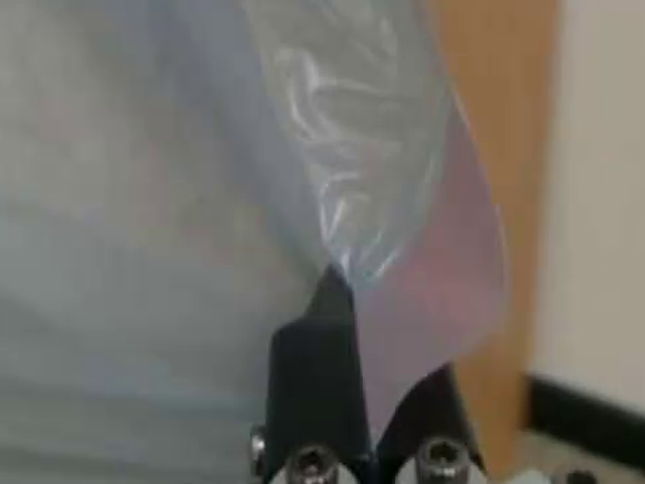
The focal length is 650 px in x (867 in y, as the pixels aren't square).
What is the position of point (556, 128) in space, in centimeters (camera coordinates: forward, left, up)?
(66.3, -23.2, 8.5)

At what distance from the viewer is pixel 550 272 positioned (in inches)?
28.28

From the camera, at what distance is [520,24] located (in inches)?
20.18

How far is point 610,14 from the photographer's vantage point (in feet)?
1.996

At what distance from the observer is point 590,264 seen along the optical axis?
69.5 centimetres

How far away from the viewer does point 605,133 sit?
25.37 inches

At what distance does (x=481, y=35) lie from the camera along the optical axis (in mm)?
439

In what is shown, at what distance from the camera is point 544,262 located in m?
0.716

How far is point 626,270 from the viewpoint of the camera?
2.229ft

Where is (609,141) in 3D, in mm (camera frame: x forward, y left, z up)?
(645, -277, 73)

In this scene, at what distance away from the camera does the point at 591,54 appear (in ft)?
2.057
